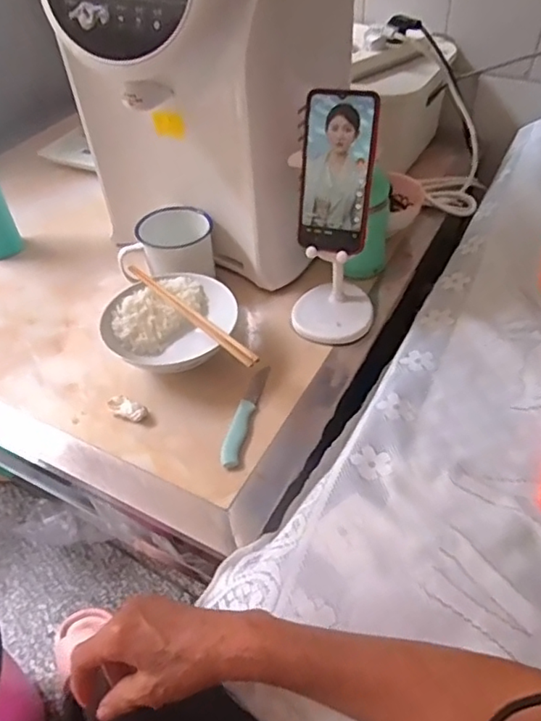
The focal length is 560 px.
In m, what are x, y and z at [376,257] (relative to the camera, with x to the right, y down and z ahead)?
(0.135, -0.131, 0.713)

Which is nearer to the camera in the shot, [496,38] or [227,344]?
[227,344]

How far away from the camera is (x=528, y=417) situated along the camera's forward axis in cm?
57.7

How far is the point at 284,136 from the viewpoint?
0.676 m

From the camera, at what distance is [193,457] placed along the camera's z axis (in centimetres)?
57.7

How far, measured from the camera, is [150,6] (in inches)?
20.67

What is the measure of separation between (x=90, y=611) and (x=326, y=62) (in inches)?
36.75

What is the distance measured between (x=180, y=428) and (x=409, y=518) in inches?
10.10

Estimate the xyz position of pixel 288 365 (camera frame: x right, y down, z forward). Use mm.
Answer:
(21, 6, 658)

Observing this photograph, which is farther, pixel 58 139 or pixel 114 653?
pixel 58 139

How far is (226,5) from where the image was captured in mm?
515

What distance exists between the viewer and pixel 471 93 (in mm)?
975

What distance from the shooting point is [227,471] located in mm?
562

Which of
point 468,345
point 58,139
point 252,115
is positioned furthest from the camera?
point 58,139

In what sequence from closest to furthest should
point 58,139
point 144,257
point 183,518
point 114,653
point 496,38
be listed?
point 114,653
point 183,518
point 144,257
point 496,38
point 58,139

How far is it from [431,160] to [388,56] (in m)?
0.243

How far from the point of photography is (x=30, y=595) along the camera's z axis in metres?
1.018

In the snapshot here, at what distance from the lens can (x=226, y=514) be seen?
1.731 ft

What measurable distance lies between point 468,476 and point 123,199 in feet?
1.879

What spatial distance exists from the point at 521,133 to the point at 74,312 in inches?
29.27

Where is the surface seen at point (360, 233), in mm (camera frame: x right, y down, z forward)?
(98, -137, 608)

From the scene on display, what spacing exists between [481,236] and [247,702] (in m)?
0.639

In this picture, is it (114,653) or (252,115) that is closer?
(114,653)
